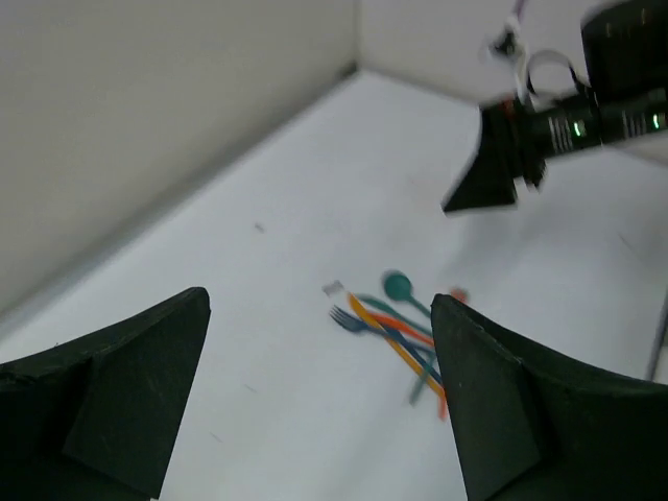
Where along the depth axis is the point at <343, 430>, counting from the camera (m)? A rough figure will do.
0.45
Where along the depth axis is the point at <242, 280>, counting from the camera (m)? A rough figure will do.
0.58
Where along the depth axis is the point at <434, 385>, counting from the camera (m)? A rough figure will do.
0.48
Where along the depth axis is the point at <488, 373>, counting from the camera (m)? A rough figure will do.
0.09
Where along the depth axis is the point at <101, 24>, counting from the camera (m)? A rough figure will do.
0.51
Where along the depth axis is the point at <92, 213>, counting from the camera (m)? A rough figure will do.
0.63
